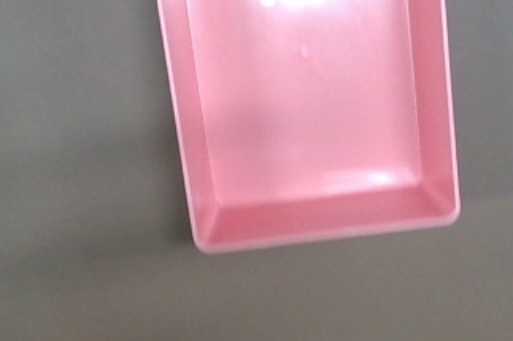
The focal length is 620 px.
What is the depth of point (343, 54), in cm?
62.2
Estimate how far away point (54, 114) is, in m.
0.63
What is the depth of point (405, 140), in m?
0.64
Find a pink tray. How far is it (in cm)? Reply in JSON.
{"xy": [443, 72], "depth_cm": 53.5}
